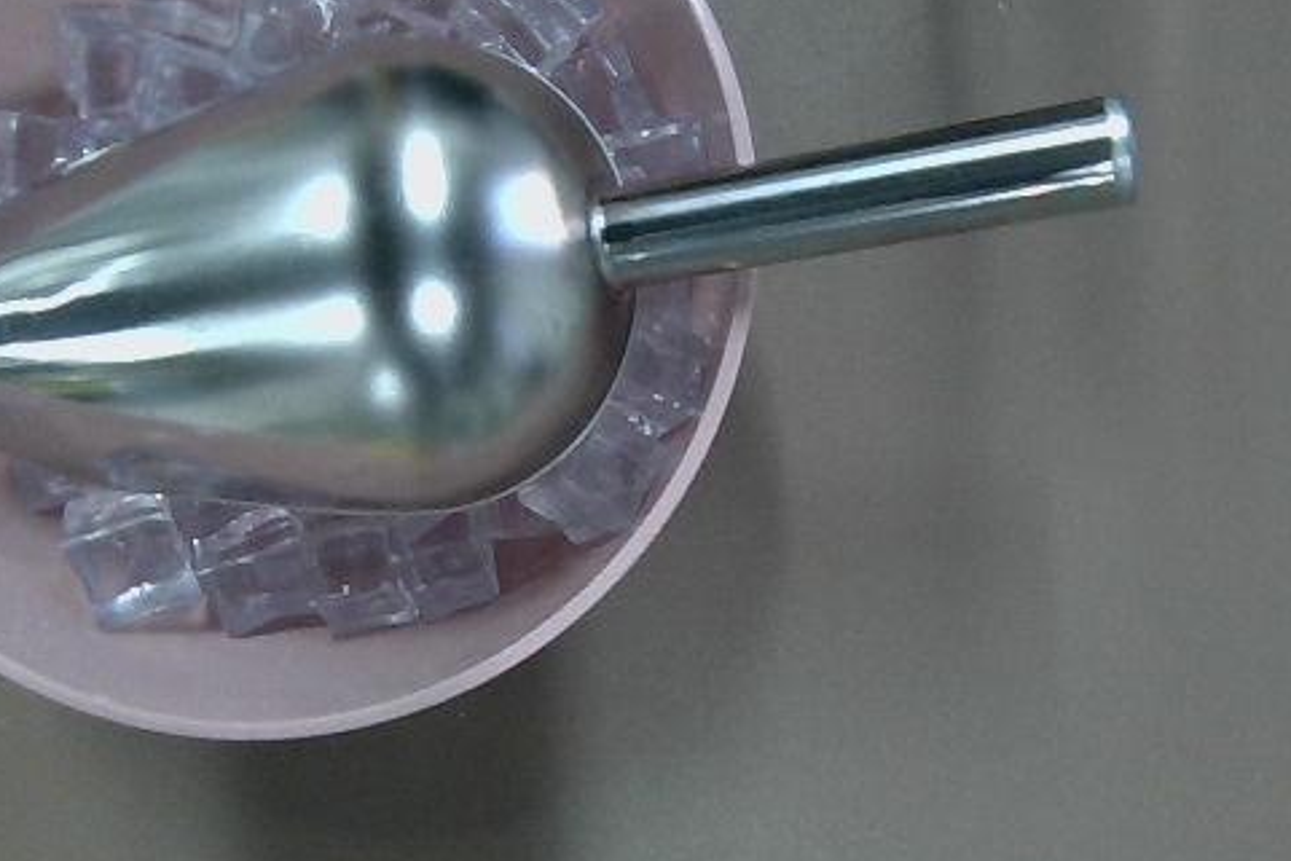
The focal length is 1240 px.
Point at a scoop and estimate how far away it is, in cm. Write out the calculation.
Position in the image: (342, 288)
Edge pixels: (509, 489), (534, 77)
Size in pixels = sqrt((534 - 509)^2 + (489 - 77)^2) = 413 px
Actual size: about 8.0 cm
Depth = focal length * actual size / size in pixels = 1240 * 8.0 / 413 = 24.0 cm
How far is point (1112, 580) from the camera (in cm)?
33.5
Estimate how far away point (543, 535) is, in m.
0.288
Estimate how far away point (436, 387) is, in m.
0.233
